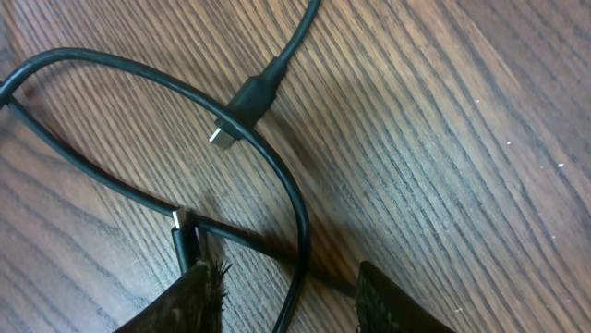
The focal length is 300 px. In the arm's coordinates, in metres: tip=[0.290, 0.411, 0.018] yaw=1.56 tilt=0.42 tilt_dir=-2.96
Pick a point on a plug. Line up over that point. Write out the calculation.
Plug: at (251, 102)
Where the gripper would land: (297, 254)
Error right in the image ≈ -0.018 m
Error up in the image ≈ 0.059 m
Image right, in the arm's axes = (cos(yaw), sin(yaw)) = (cos(1.56), sin(1.56)) = (0.011, 1.000)
Image up, in the arm's axes = (-sin(yaw), cos(yaw)) = (-1.000, 0.011)
Move = error right × image right + error up × image up = -0.018 × (0.011, 1.000) + 0.059 × (-1.000, 0.011) = (-0.059, -0.017) m
Goal = tip + move = (0.290, 0.411) + (-0.059, -0.017) = (0.231, 0.394) m
Distance to move = √((-0.059)² + (-0.017)²) = 0.061 m
Lined up before the move (within 0.02 m)? 0.061 ≥ 0.02, so no
